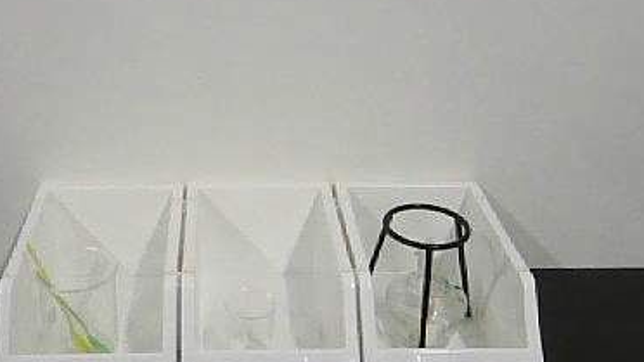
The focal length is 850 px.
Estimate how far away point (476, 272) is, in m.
0.867
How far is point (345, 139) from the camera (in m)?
0.897
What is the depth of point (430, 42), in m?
0.854
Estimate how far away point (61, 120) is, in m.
0.879
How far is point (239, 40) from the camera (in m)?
0.852
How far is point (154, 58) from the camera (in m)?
0.856
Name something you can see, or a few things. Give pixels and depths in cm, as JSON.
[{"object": "large glass beaker", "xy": [71, 286], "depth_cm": 93.2}, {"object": "yellow green stirring stick", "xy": [85, 342], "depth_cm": 82.6}, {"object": "black wire tripod stand", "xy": [386, 231], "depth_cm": 91.7}, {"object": "small glass beaker", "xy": [250, 312], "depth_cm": 88.0}, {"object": "clear round glass flask", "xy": [445, 312], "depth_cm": 88.5}]
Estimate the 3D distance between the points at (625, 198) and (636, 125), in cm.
8.7
